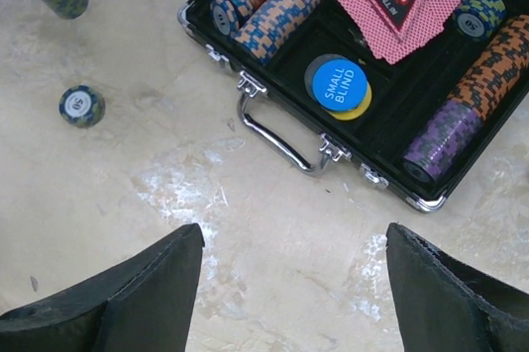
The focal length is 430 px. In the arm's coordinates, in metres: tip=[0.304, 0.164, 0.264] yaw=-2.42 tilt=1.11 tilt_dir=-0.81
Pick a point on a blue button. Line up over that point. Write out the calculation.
Blue button: pixel (339, 84)
Where the gripper would land: (313, 291)
Gap right in the image ≈ 0.027 m
Gap up in the image ≈ 0.182 m
Image right, in the arm's axes = (cos(yaw), sin(yaw)) = (cos(-2.42), sin(-2.42)) = (-0.751, -0.661)
Image up, in the arm's axes = (-sin(yaw), cos(yaw)) = (0.661, -0.751)
Move = gap right × image right + gap up × image up = 0.027 × (-0.751, -0.661) + 0.182 × (0.661, -0.751) = (0.100, -0.155) m
Target = tip + move = (0.304, 0.164) + (0.100, -0.155) = (0.404, 0.009) m
Distance to move = √(0.100² + (-0.155)²) = 0.184 m
Lined up already (within 0.02 m)? 0.184 ≥ 0.02, so no
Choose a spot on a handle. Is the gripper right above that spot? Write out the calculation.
Handle: pixel (271, 138)
Where the gripper would land: (313, 291)
Gap right in the image ≈ -0.036 m
Gap up in the image ≈ 0.137 m
Image right, in the arm's axes = (cos(yaw), sin(yaw)) = (cos(-2.42), sin(-2.42)) = (-0.751, -0.661)
Image up, in the arm's axes = (-sin(yaw), cos(yaw)) = (0.661, -0.751)
Move = gap right × image right + gap up × image up = -0.036 × (-0.751, -0.661) + 0.137 × (0.661, -0.751) = (0.118, -0.079) m
Target = tip + move = (0.304, 0.164) + (0.118, -0.079) = (0.422, 0.085) m
Distance to move = √(0.118² + (-0.079)²) = 0.142 m
Lined up (within 0.02 m)? 0.142 ≥ 0.02, so no
